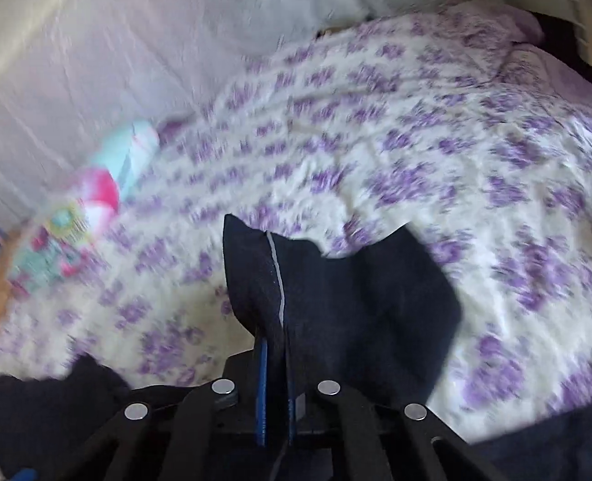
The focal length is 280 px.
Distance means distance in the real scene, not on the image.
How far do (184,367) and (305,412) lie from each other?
0.160 m

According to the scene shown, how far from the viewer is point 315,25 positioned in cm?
47.2

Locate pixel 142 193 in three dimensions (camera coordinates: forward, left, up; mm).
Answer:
(522, 320, 106)

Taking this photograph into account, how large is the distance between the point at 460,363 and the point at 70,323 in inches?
17.27

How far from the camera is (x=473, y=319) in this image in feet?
0.458

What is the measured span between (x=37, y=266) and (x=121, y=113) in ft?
1.501

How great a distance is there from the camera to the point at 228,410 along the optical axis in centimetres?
6.6

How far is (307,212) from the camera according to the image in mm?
270

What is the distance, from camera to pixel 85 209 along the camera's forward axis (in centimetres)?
39.6

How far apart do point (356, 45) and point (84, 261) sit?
65.5cm

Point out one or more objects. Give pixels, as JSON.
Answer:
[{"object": "pants", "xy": [341, 297]}]

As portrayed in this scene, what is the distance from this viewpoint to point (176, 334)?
219 millimetres

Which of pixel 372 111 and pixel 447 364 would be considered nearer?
pixel 447 364

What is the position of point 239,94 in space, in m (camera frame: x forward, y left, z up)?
(0.540, 0.116, 0.320)

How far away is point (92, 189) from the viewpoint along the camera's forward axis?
0.425 metres

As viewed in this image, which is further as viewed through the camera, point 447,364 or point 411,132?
point 411,132

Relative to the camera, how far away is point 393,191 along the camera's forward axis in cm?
24.9

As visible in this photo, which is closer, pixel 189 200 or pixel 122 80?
pixel 189 200
